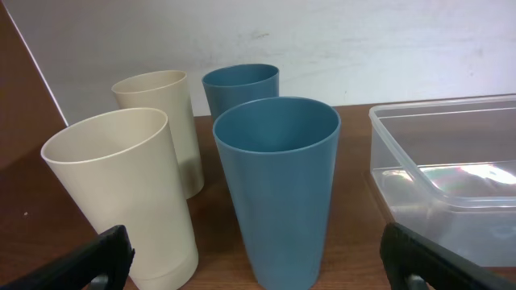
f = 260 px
TCP to the container at (443, 143) along tool axis (inches): 10.1
left or right the container at (443, 143): right
distance from fingertips to the tall blue plastic cup at (276, 132) (inches): 6.0
